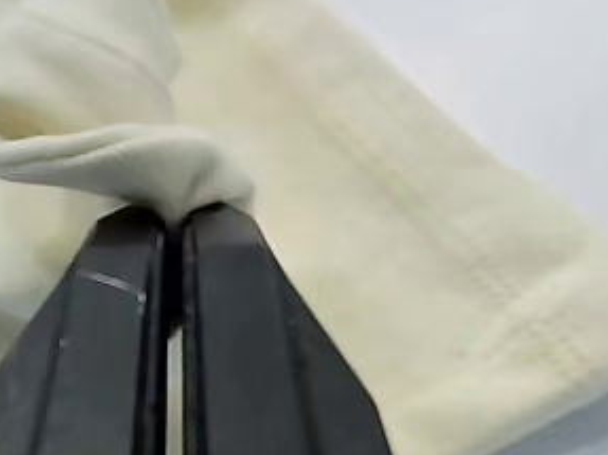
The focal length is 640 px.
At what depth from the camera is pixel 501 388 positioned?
0.363 feet

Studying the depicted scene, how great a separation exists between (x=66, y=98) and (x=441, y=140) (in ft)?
0.248

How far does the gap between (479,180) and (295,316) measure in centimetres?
7.0

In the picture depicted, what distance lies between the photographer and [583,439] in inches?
4.40

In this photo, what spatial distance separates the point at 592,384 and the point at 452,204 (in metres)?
0.036

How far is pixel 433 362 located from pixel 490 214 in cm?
2.9

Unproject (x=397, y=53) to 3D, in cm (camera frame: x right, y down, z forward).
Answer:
(2.2, -4.2, 15.7)

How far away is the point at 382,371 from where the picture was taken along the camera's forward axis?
11.6 centimetres

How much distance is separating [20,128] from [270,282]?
4.7 cm

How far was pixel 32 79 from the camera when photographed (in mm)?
95

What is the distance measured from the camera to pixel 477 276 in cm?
12.0

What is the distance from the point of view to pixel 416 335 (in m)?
0.117

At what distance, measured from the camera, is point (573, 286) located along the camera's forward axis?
0.115 m

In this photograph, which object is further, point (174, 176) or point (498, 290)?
point (498, 290)

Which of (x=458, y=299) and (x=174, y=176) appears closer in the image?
(x=174, y=176)

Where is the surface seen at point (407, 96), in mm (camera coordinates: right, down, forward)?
(22, -29, 144)

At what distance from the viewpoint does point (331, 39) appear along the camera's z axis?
15.5 centimetres

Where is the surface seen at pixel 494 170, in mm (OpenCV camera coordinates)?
(36, -11, 132)

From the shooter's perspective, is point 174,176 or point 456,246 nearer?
point 174,176

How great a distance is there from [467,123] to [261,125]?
0.043 m

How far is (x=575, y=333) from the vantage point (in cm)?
11.3
